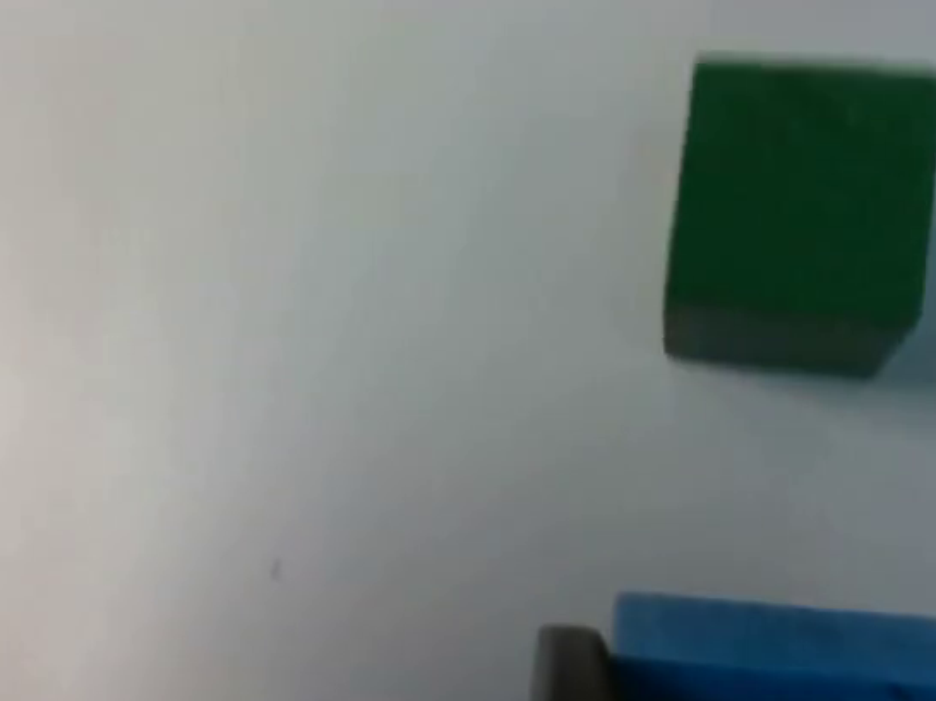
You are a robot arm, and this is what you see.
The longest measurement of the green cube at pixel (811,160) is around 2.6 inches.
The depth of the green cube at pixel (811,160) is 8.3 inches.
